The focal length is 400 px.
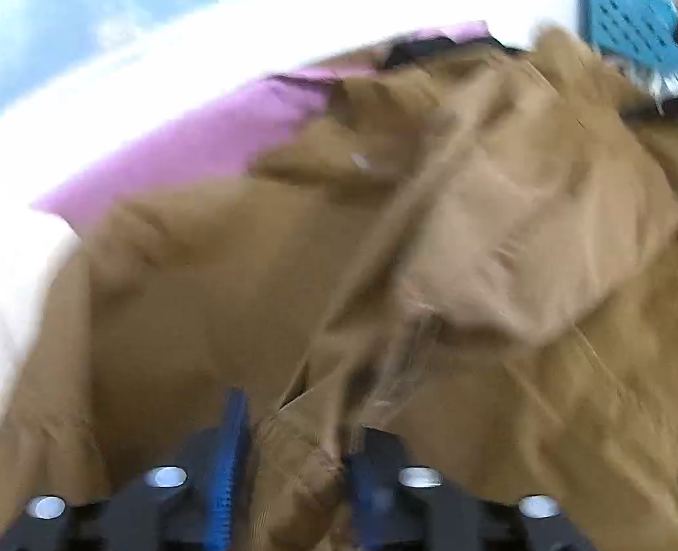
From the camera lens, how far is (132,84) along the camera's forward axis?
0.941 feet

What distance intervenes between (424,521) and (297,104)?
0.381 metres

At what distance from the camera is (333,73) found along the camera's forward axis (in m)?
0.379

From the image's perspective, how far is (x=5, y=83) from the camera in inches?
8.32

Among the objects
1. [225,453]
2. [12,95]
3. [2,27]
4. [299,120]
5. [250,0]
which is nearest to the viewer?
[225,453]

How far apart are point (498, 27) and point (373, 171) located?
441mm

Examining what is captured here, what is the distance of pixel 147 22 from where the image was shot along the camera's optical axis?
261 millimetres

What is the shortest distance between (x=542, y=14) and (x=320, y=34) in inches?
19.17

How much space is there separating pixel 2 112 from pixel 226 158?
0.215 metres

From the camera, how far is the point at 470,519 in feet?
0.201

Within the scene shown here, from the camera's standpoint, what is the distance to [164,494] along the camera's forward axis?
63 millimetres

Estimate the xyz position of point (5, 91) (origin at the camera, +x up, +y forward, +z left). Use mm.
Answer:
(157, 215, 258)

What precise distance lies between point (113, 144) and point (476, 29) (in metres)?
0.495

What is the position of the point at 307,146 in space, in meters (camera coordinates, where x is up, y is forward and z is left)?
(0.107, 0.321, 0.024)

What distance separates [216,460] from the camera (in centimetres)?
7.7

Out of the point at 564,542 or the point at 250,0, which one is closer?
the point at 564,542

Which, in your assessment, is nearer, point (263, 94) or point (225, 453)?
point (225, 453)

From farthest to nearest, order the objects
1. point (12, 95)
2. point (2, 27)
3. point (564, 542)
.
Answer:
point (12, 95), point (2, 27), point (564, 542)

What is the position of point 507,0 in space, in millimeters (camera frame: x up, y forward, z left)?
(430, 484, -276)

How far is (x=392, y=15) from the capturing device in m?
0.400

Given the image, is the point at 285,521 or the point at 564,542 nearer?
the point at 564,542

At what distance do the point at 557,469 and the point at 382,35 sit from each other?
45.1 cm

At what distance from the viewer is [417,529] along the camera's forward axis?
64 mm
